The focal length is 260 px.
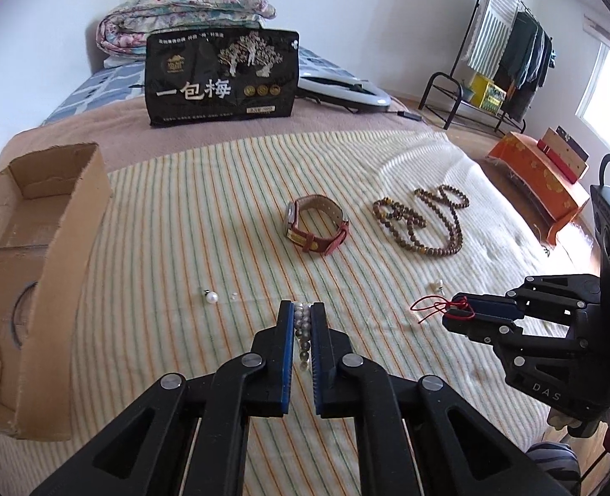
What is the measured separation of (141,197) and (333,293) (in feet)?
0.69

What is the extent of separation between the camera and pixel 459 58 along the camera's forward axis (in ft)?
4.10

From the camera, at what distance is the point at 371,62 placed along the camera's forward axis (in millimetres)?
1524

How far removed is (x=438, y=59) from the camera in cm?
156.9

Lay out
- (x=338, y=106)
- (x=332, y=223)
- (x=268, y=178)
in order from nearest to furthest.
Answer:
(x=332, y=223), (x=268, y=178), (x=338, y=106)

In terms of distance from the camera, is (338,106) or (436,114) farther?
(436,114)

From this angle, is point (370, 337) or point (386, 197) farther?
point (386, 197)

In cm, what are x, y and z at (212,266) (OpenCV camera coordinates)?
(-7.3, 1.5, 19.7)

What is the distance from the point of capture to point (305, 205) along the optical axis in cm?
24.6

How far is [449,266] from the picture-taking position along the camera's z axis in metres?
0.25

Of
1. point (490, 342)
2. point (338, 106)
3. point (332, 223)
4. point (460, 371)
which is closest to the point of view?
point (490, 342)

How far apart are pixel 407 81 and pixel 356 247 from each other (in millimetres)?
2189

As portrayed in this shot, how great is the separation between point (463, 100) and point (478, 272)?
2.01 metres

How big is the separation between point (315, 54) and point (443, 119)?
3.819 feet

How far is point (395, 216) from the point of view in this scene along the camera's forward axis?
0.881 ft

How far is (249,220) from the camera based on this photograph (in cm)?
23.4

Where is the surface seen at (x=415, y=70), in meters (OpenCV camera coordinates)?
(0.934, -1.470, 1.643)

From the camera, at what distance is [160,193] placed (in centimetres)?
23.5

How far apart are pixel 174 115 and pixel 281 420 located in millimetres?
397

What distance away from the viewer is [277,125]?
36.9 cm

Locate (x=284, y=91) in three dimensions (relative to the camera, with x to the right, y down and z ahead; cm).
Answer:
(-3.2, -24.6, 35.4)

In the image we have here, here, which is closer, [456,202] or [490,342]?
[490,342]

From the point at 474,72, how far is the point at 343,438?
2.52 m
